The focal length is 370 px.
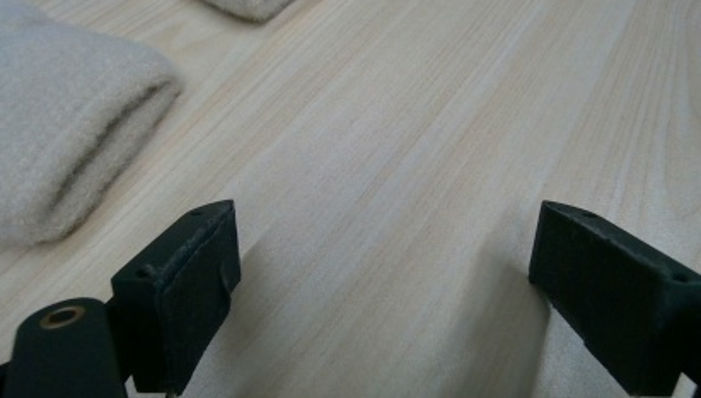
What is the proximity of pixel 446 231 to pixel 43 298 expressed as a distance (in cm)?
11.4

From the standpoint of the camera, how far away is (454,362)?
0.306ft

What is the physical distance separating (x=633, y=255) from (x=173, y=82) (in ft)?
0.46

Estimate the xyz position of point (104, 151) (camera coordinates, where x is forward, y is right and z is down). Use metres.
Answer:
(0.116, -0.077, -0.015)

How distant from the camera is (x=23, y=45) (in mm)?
118

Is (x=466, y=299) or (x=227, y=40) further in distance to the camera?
(x=227, y=40)

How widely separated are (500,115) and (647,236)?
0.190 feet

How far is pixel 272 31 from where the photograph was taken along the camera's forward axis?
0.491ft

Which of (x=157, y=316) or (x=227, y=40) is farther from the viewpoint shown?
(x=227, y=40)

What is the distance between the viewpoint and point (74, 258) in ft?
0.35

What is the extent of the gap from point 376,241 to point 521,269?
0.04 meters

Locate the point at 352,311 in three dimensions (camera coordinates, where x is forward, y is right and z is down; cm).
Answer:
(9.9, 0.0, 3.0)

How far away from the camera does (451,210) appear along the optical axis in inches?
4.44

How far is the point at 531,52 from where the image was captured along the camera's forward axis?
0.475ft

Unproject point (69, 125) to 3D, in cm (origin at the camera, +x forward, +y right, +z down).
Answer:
(10.6, -8.1, -2.1)

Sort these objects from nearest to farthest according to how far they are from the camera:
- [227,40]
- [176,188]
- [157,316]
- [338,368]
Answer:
[157,316] → [338,368] → [176,188] → [227,40]

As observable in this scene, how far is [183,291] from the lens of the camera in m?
0.06

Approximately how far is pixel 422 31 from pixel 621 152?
8.6 cm

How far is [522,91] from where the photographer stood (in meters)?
0.14

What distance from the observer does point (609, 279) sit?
68 millimetres

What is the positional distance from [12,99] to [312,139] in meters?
0.09

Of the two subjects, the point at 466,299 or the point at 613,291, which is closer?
the point at 613,291

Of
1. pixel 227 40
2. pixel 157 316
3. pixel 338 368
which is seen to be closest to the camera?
pixel 157 316
